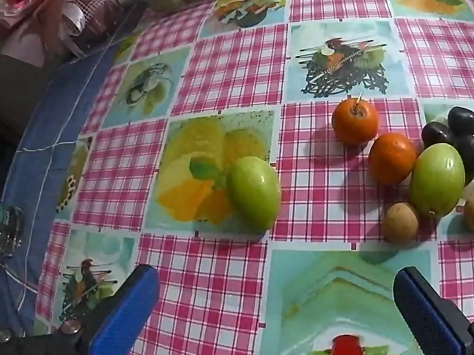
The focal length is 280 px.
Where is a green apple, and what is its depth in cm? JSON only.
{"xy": [252, 182], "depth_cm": 18.5}
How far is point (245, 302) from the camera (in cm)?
18.3
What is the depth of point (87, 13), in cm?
33.6
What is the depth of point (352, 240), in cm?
18.5
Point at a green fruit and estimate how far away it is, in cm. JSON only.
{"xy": [438, 174], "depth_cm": 15.2}
